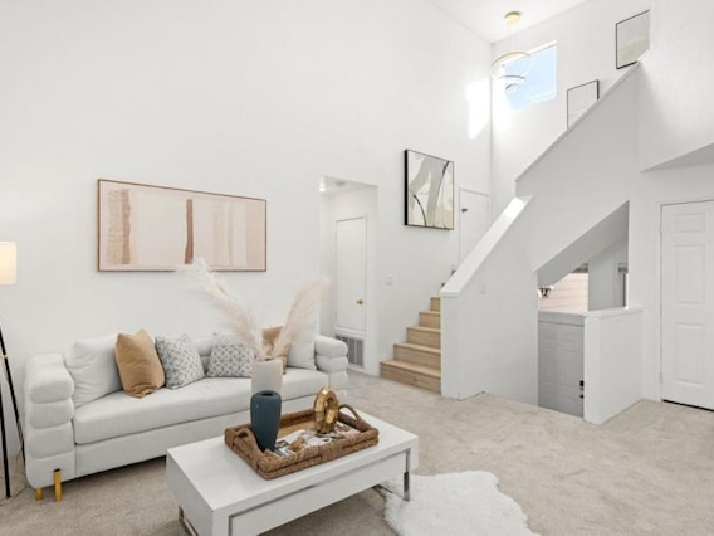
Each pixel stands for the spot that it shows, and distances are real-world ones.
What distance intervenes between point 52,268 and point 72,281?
155mm

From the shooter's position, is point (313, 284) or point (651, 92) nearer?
point (313, 284)

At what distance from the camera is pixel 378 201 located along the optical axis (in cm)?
535

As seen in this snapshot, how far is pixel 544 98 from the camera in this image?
6.35 meters

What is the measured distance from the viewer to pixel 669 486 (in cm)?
260

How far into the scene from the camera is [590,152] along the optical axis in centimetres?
452

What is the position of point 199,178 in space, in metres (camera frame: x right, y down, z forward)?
(-1.39, -0.79, 3.94)

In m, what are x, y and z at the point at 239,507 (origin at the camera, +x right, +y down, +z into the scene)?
(-0.46, 0.94, 1.74)

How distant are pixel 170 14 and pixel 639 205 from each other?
4649mm

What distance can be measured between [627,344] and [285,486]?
362 centimetres

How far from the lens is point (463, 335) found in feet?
13.9

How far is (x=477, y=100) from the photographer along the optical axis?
21.8 feet

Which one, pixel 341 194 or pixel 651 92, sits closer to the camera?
pixel 651 92

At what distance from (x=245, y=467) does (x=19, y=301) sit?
2.26 m

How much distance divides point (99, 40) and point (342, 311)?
3781 mm

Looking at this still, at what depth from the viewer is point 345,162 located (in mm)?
5020

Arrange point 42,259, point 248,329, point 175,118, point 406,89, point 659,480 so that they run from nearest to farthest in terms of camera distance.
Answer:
point 248,329, point 659,480, point 42,259, point 175,118, point 406,89

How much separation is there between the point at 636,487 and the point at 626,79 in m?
3.68

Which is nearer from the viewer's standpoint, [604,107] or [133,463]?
[133,463]

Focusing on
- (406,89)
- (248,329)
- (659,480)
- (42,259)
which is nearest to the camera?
(248,329)

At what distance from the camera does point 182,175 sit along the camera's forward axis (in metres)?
3.85

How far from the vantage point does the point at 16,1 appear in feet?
10.2

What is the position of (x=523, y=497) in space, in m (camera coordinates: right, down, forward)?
(0.92, 1.27, 2.47)
